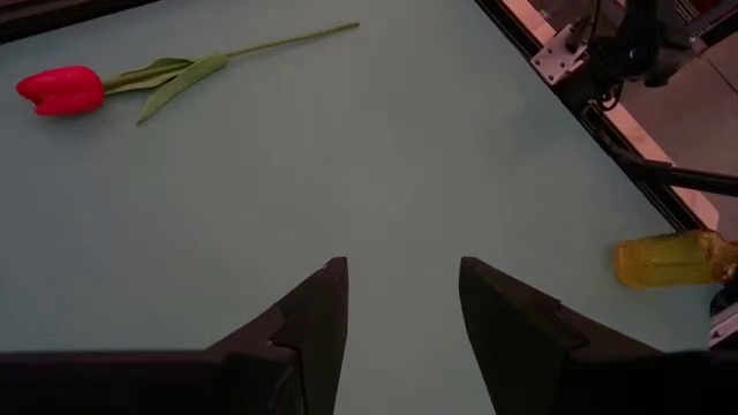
The true width of the bright red tulip located at x=65, y=91 is 32 mm.
Looking through the camera, the bright red tulip located at x=65, y=91 is about 263 mm away.
From the viewpoint of this photo, the yellow vase located at x=690, y=257 is 414 mm away.
